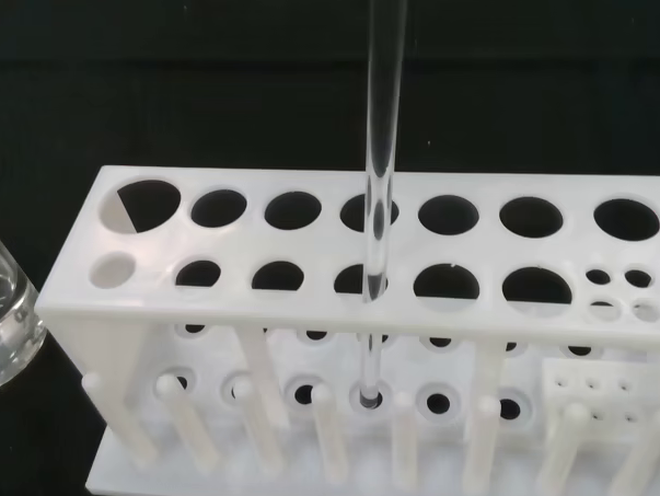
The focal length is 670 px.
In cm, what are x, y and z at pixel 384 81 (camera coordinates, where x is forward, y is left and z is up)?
(15.6, -1.3, 3.9)

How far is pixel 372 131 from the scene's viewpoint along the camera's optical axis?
16.8 centimetres

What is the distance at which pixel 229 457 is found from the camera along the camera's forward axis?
274 mm

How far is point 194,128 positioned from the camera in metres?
0.423

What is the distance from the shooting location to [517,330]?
0.204 metres

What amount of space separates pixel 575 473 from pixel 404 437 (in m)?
0.075

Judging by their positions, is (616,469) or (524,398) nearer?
(616,469)

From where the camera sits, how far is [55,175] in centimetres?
40.5

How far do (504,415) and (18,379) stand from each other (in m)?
0.220

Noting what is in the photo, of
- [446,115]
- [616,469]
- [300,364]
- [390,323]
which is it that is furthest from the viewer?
[446,115]

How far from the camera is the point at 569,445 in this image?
22.3cm

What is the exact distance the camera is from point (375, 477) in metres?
0.263

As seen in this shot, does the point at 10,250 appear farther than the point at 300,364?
Yes

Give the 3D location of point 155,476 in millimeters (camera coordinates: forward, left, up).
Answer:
(272, 70, -93)

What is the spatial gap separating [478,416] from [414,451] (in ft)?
0.115

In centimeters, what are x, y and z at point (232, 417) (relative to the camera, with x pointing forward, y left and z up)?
(28.6, 4.2, -7.3)

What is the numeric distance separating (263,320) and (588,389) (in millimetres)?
138

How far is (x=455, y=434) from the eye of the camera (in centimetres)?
27.1

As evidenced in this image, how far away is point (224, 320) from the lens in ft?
0.727

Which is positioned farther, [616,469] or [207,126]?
[207,126]

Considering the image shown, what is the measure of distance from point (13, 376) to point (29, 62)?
268 millimetres

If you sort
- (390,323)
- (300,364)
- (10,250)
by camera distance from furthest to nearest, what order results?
(10,250) > (300,364) > (390,323)

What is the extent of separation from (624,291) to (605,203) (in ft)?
0.130
